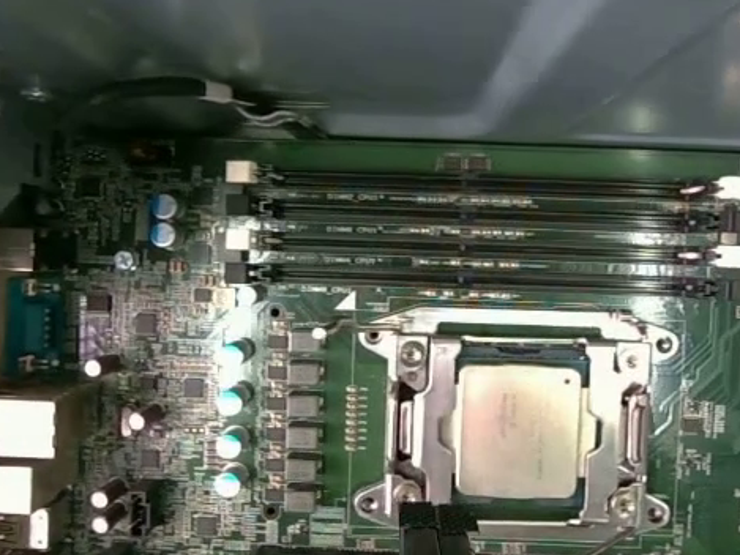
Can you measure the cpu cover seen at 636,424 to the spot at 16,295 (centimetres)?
Approx. 19.9 centimetres

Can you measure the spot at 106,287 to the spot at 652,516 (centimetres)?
Approx. 19.5 centimetres

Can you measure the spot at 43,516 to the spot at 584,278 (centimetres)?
Approx. 18.5 centimetres

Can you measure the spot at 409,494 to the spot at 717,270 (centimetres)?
Approx. 11.7 centimetres

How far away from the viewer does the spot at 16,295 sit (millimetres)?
Approx. 197 millimetres

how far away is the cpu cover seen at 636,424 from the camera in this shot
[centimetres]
Approx. 19.4 centimetres

